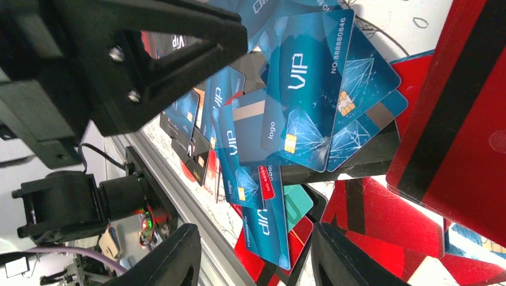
After the wrist spins the camera half a turn around its viewing axis, where would the teal card at (295, 206) be relative to the black-striped red card at (465, 120): right or left?
Answer: right
Which sideways nudge to the teal card at (295, 206) is the risky one with the black-striped red card at (465, 120) nearby, left or right from the camera's view?
Answer: right
If a sensor reports each object's distance from the lens in meters, which reading would be higher, the black-striped red card at (465, 120) or the teal card at (295, 206)?
Answer: the teal card
